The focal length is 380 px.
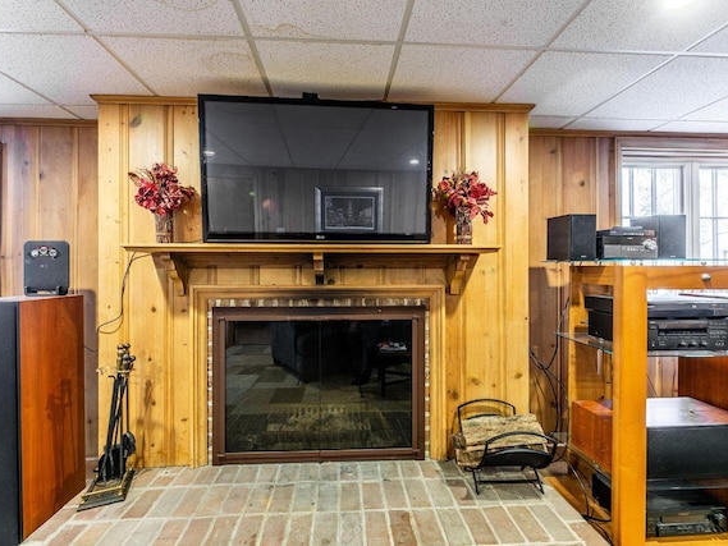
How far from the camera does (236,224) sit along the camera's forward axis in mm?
2274

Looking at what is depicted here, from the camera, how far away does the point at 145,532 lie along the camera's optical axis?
1885 mm

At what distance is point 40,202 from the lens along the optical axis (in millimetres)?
2786

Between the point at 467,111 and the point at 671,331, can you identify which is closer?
the point at 671,331

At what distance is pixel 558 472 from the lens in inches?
97.2

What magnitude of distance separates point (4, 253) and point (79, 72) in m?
1.53

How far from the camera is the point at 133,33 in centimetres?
179

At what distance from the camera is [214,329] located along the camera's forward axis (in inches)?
97.5

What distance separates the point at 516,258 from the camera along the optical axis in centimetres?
257

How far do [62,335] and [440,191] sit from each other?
7.99 ft

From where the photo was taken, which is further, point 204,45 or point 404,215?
point 404,215

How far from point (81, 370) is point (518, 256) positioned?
9.50ft

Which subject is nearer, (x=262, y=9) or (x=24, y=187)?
(x=262, y=9)

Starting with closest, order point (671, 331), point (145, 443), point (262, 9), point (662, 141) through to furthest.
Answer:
1. point (262, 9)
2. point (671, 331)
3. point (145, 443)
4. point (662, 141)

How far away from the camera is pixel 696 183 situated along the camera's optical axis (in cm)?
307

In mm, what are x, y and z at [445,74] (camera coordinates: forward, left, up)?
(2138, -460, 1111)

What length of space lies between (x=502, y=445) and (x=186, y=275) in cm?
218

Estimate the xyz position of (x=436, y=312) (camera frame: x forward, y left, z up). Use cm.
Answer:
(254, -49, -26)

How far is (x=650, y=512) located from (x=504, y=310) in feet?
4.15

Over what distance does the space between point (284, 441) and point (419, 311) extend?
123cm

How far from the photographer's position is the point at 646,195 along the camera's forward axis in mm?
3078

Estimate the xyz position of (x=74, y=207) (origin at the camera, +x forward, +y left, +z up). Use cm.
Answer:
(279, 208, 47)

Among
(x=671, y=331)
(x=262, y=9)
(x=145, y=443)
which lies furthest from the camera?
(x=145, y=443)
